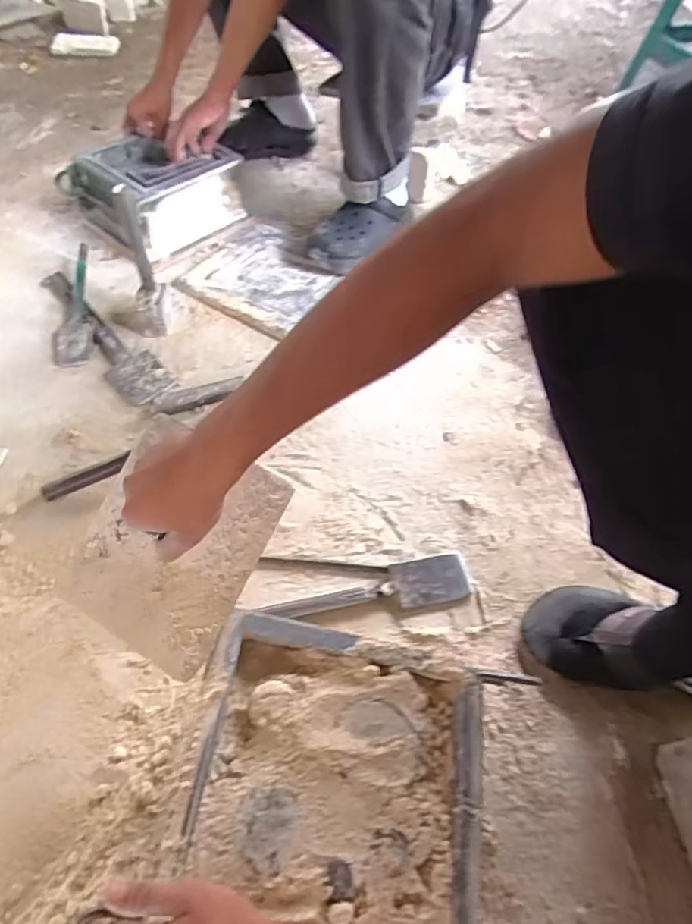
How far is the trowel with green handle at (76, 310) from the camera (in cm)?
93.4
